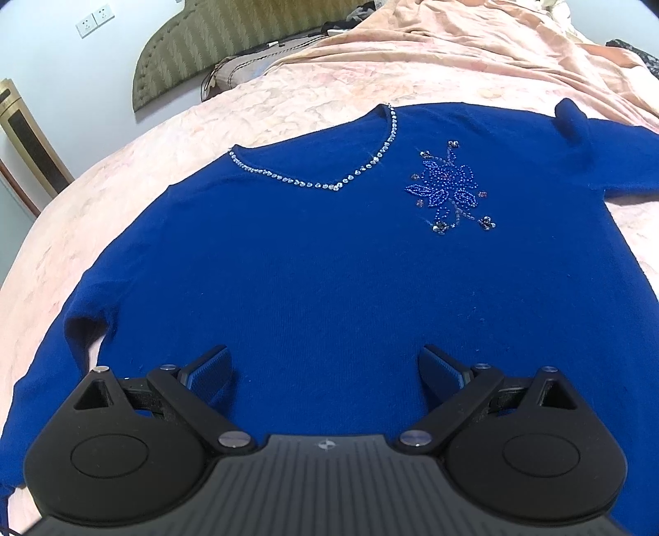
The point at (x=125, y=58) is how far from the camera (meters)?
about 0.858 m
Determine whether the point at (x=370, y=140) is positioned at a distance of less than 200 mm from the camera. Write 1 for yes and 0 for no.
0
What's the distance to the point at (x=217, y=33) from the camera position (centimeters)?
about 97.5 cm
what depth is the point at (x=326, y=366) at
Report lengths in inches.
about 6.2 in
